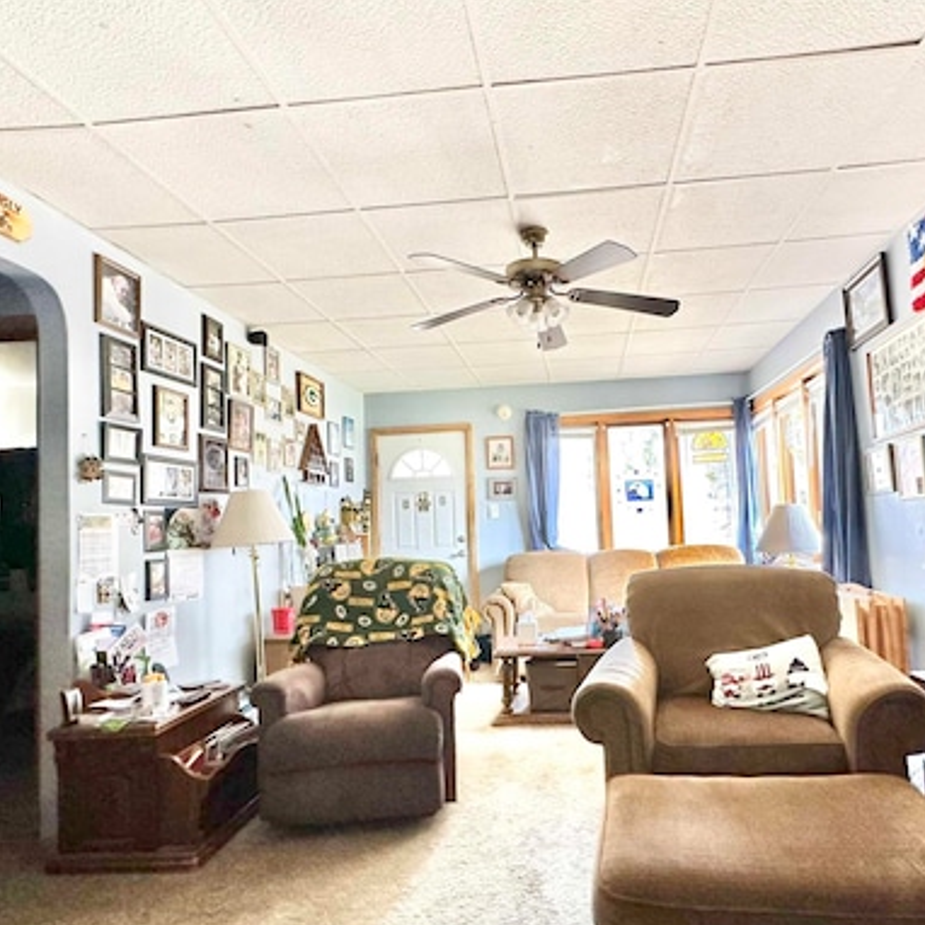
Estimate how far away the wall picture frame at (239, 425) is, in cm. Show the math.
Edge pixels: (240, 399), (239, 452)
Physical size ≈ 30.7 cm
Apparent size = sqrt((240 - 239)^2 + (452 - 399)^2) = 53 px
Focal length ≈ 680 px
Distance = focal length * physical size / apparent size = 680 * 30.7 / 53 = 393.9 cm
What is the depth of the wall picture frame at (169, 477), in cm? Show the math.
Edge pixels: (141, 479), (197, 479)
Physical size ≈ 26.3 cm
Apparent size = 197 - 141 = 56 px
Distance = focal length * physical size / apparent size = 680 * 26.3 / 56 = 319.4 cm
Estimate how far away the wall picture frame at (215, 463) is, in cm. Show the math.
Edge pixels: (212, 436), (214, 492)
Physical size ≈ 30.2 cm
Apparent size = sqrt((214 - 212)^2 + (492 - 436)^2) = 56 px
Distance = focal length * physical size / apparent size = 680 * 30.2 / 56 = 366.7 cm
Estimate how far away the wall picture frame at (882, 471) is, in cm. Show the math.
Edge pixels: (878, 444), (882, 493)
Physical size ≈ 26.2 cm
Apparent size = sqrt((882 - 878)^2 + (493 - 444)^2) = 49 px
Distance = focal length * physical size / apparent size = 680 * 26.2 / 49 = 363.6 cm
